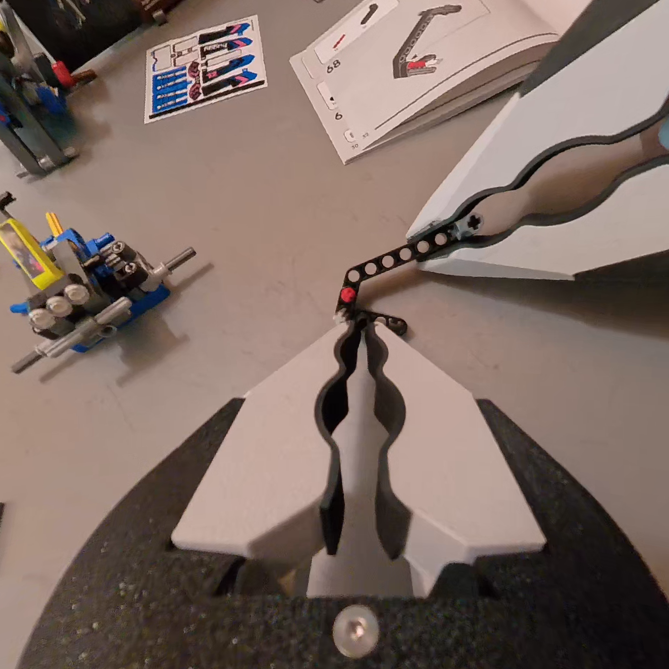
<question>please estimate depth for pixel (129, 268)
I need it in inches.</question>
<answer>7.5</answer>
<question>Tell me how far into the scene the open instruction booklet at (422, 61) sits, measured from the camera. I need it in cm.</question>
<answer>21.9</answer>
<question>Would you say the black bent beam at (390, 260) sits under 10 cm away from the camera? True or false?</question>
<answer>false</answer>
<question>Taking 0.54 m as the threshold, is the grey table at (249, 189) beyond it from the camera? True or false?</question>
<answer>false</answer>
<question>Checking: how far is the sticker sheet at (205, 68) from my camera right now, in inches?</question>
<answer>11.2</answer>
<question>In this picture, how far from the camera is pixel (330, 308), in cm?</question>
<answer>18.4</answer>
